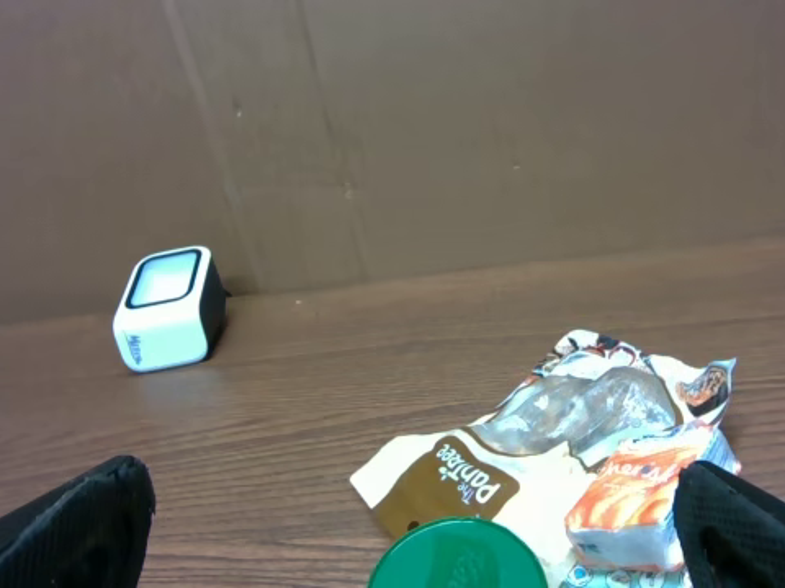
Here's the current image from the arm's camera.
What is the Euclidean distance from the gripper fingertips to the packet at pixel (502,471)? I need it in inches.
8.4 inches
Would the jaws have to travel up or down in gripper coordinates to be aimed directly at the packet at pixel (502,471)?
down
